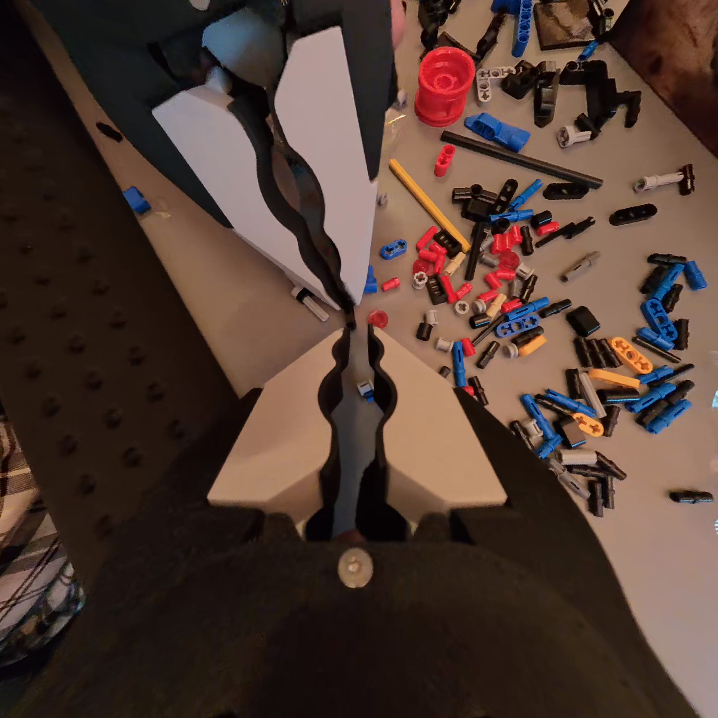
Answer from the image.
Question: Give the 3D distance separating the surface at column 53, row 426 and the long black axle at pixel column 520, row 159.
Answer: 11.3 inches

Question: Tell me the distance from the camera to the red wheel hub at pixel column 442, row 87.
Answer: 7.0 inches

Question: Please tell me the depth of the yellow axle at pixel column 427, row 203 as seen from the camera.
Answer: 6.8 inches

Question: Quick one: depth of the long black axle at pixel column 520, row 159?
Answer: 6.9 inches

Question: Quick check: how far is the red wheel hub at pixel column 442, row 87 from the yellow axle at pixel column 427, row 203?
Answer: 2.8 inches

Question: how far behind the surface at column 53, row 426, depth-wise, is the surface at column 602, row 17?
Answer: 1.4 inches

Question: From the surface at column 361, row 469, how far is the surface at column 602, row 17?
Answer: 11.9 inches

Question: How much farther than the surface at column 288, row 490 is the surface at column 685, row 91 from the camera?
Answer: 4.1 inches

